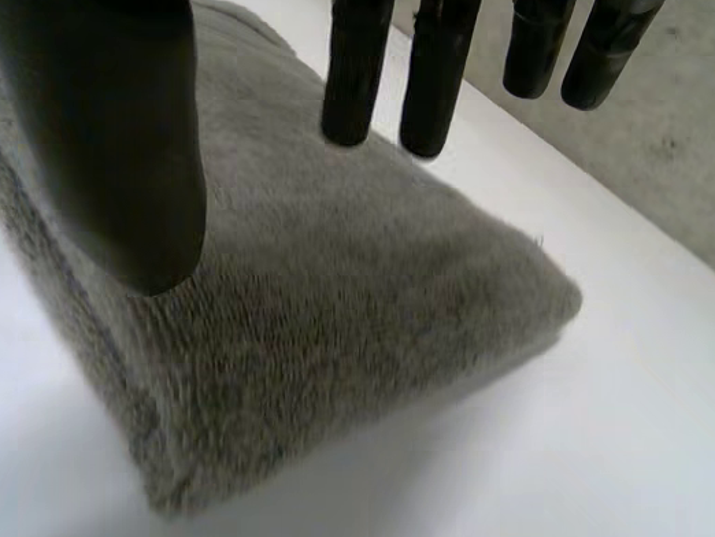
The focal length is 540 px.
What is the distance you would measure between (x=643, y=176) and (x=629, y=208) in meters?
0.040

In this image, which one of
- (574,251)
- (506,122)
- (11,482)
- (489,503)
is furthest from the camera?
(506,122)

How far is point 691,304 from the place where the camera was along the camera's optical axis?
0.442 metres

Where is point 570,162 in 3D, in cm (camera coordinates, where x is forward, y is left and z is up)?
(63.3, -25.3, 12.6)

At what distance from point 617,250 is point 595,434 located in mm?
233

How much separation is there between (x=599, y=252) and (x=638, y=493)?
0.709ft

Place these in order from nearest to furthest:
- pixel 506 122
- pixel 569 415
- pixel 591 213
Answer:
pixel 569 415 < pixel 591 213 < pixel 506 122

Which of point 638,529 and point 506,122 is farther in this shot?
point 506,122

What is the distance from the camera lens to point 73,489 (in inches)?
6.85

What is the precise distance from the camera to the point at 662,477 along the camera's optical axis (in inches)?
10.95

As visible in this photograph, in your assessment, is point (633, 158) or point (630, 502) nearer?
point (630, 502)

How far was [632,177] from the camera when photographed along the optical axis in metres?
0.605

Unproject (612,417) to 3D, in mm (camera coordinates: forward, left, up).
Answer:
(290, -137, -80)

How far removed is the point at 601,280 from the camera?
0.394 meters

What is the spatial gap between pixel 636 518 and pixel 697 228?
1.400 feet

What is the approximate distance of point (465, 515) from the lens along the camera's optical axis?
0.220 metres

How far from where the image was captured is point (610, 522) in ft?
0.813

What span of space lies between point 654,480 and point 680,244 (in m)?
0.387

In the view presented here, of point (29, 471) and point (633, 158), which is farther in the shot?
point (633, 158)

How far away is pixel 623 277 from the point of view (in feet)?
1.374

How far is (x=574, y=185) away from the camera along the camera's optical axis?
0.557 m

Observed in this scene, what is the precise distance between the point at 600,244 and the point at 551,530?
28.3cm

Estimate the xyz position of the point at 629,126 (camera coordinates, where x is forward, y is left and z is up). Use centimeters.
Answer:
(59.5, -30.6, 16.0)
